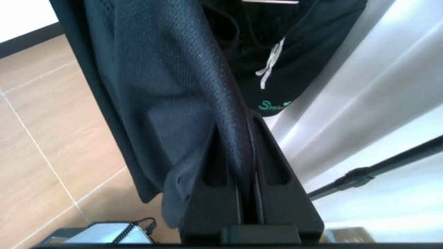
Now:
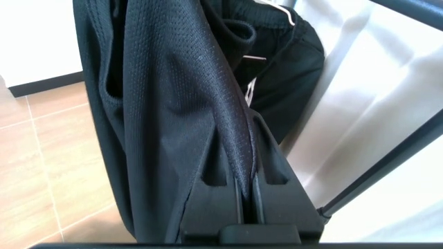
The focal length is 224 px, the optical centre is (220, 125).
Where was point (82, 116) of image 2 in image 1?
[60, 82]
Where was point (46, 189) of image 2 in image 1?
[47, 167]
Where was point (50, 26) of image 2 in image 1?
out of view
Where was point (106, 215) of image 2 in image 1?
[117, 182]
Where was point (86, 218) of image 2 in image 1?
[98, 189]
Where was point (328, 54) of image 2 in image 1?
out of view
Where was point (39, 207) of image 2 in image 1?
[45, 185]
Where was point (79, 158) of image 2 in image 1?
[72, 129]
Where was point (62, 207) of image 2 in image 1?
[69, 181]
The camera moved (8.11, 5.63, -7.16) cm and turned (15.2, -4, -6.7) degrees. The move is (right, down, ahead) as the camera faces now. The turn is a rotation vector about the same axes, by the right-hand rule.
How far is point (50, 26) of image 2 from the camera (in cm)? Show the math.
Match in image 1: out of view, so can't triangulate
Depth ≈ 127.2 cm
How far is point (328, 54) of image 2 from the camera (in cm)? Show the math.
Match in image 1: out of view, so can't triangulate
Depth ≈ 47.6 cm
